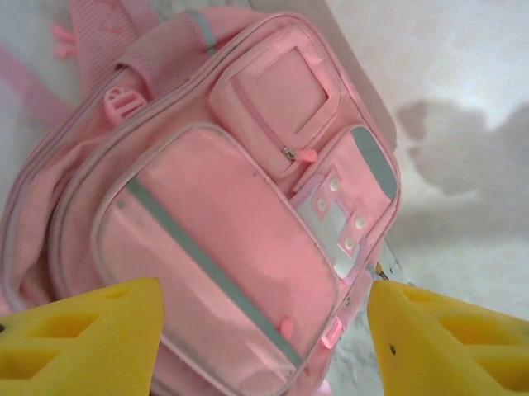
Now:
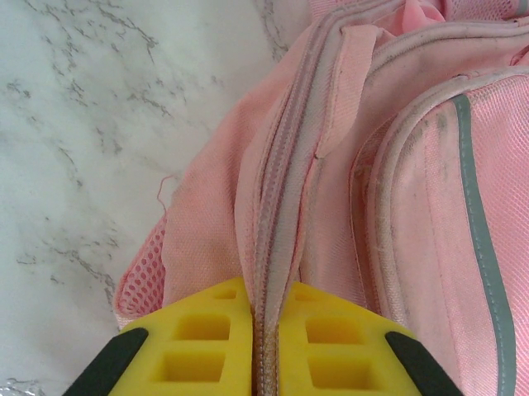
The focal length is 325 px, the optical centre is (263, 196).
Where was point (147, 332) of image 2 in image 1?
on the gripper
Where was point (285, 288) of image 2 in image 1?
moved
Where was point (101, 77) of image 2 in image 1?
out of view
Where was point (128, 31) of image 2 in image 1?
out of view
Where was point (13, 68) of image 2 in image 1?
out of view
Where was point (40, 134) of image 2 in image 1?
out of view
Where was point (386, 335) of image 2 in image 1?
on the gripper
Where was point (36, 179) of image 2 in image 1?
out of view
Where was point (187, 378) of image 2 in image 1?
on the gripper
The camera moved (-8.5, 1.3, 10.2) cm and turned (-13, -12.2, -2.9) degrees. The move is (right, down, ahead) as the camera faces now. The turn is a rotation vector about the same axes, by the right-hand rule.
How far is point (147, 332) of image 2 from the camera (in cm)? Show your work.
Same point in image 1: it moves with the camera, so can't triangulate
Estimated depth: about 6.3 cm
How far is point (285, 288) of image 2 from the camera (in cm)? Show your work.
Same point in image 1: it moved, so can't triangulate
Estimated depth: about 7.8 cm
